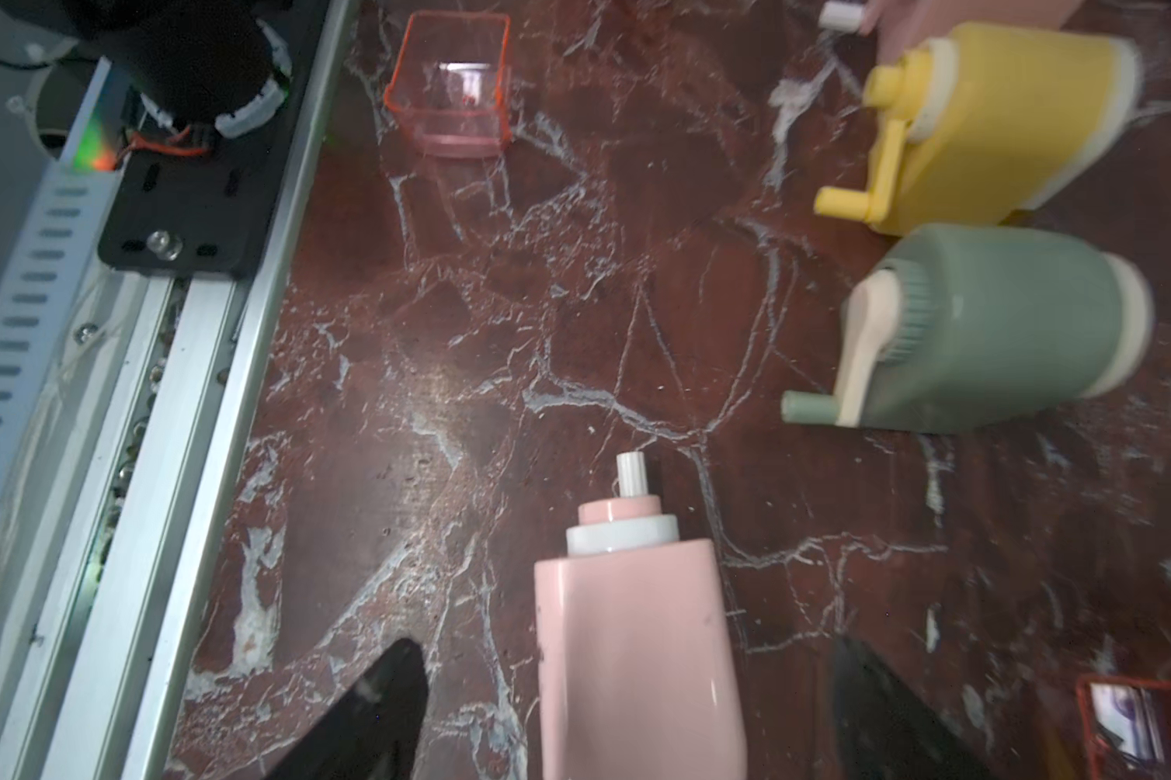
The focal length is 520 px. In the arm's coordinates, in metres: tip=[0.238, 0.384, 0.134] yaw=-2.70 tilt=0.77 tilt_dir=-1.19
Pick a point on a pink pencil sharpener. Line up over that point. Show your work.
Pink pencil sharpener: at (637, 674)
Spot straight below the gripper: (617, 624)
Error right in the image ≈ 0.005 m
Error up in the image ≈ -0.010 m
Image right, in the arm's axes = (cos(yaw), sin(yaw)) = (cos(-2.70), sin(-2.70)) = (-0.904, -0.427)
Image up, in the arm's axes = (-sin(yaw), cos(yaw)) = (0.427, -0.904)
Move = error right × image right + error up × image up = 0.005 × (-0.904, -0.427) + (-0.010) × (0.427, -0.904) = (-0.009, 0.007) m
New position = tip + move = (0.238, 0.384) + (-0.009, 0.007) = (0.229, 0.391) m
Distance to move = √((-0.009)² + 0.007²) = 0.011 m
Lined up before the move (within 0.02 m)? 0.011 < 0.02, so yes
